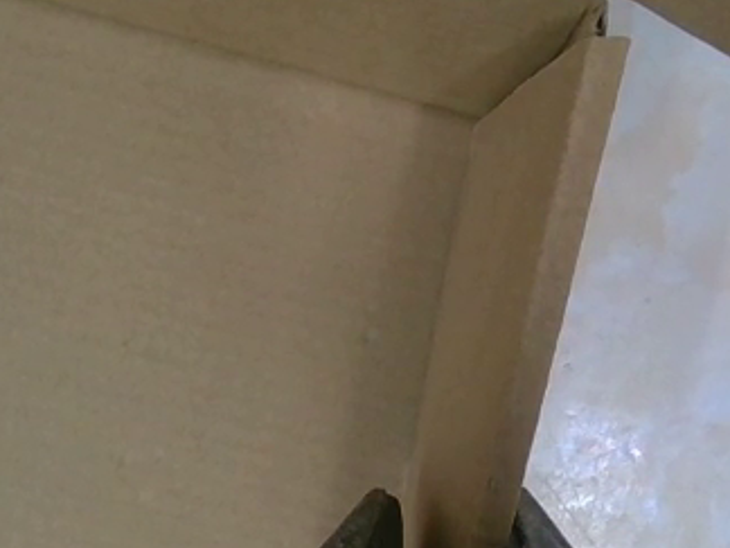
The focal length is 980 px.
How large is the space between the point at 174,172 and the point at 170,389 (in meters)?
0.037

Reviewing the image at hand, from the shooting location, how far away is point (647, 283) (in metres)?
0.174

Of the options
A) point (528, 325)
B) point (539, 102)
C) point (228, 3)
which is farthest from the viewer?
point (228, 3)

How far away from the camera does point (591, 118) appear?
0.115 m

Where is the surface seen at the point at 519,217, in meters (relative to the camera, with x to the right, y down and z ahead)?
(0.021, -0.007, 0.127)

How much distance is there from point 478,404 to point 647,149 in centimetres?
7.3

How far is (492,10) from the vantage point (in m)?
0.135

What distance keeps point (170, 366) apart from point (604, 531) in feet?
0.273

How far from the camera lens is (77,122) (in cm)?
17.3

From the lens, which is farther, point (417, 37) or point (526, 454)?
point (417, 37)

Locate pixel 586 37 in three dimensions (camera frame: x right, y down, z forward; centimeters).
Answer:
(3.0, -3.1, 13.0)

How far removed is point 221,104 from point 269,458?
61mm

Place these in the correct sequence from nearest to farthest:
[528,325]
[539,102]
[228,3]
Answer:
[528,325], [539,102], [228,3]

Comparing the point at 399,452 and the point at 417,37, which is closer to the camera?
the point at 417,37

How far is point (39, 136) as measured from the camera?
0.173m

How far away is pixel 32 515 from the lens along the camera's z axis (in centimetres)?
16.9

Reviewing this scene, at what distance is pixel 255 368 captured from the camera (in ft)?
0.561

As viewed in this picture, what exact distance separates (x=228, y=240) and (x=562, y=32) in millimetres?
68

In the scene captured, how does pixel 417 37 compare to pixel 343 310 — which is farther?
pixel 343 310

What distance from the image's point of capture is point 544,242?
11.4cm

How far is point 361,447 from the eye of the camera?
17.0 centimetres

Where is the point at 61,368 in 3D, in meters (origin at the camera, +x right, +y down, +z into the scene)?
(-0.051, 0.017, 0.171)

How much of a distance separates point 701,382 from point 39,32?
0.130 metres
